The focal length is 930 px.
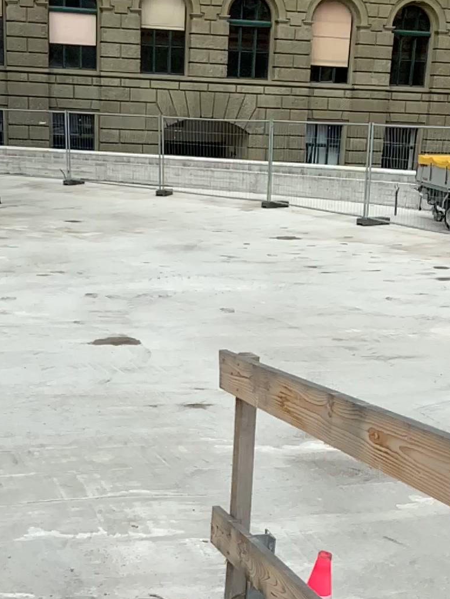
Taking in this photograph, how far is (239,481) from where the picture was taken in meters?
3.00

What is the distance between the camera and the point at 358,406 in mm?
2024

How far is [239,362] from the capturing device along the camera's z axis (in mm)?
2830

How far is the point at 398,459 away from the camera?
1827mm

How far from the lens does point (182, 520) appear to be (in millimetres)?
4325
